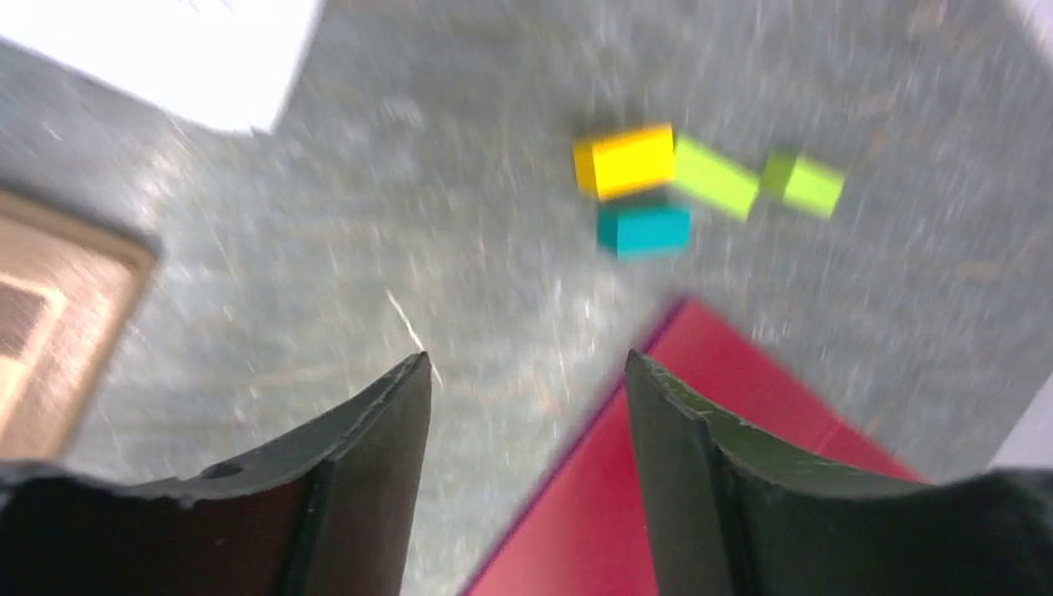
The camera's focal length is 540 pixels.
how wide the yellow block at 623,162 is in inches? Answer: To fit around the yellow block at 623,162, the fingers should spread 1.2in.
how wide the teal block at 641,230 is in inches? Answer: To fit around the teal block at 641,230, the fingers should spread 1.2in.
Measure longest side of the yellow block at 623,162. Give it in inches. Answer: From one end to the other, the yellow block at 623,162 is roughly 2.2in.
Checking: how far is the green block at 710,179 from my camera right now in inches? Answer: The distance from the camera to the green block at 710,179 is 13.1in.
how long is the thing, the teal block at 641,230
Give it in inches. Answer: Measured end to end, the teal block at 641,230 is approximately 2.2in.
